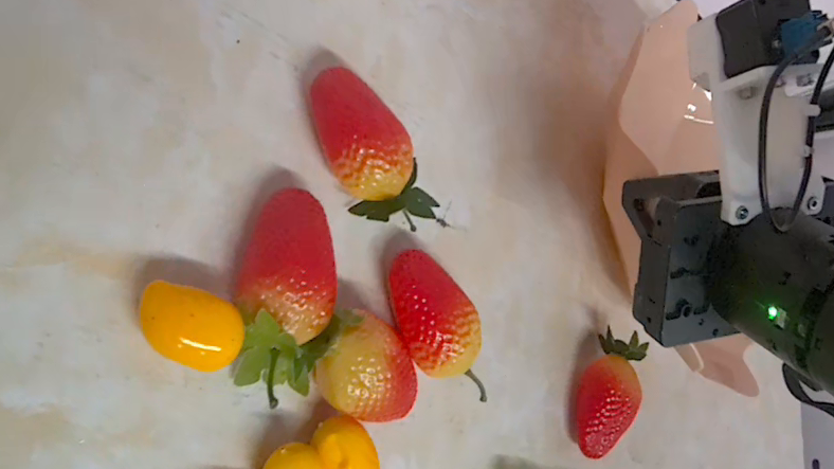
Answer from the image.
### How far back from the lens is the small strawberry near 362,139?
about 30.3 centimetres

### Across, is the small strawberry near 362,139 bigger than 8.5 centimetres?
no

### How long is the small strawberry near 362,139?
about 6.7 centimetres

